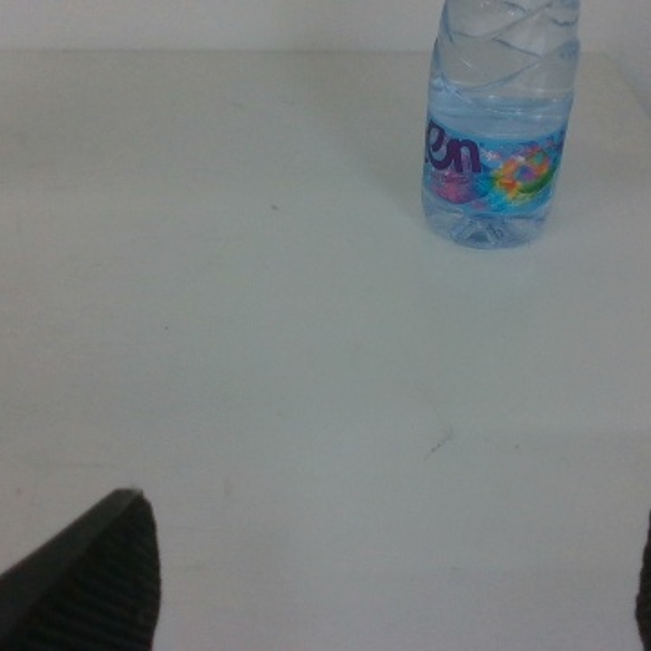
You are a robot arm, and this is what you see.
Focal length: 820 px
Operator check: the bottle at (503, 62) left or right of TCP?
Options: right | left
right
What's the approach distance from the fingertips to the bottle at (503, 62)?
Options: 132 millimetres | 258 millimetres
258 millimetres
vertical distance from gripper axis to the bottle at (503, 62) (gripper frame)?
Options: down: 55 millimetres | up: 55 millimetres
up: 55 millimetres
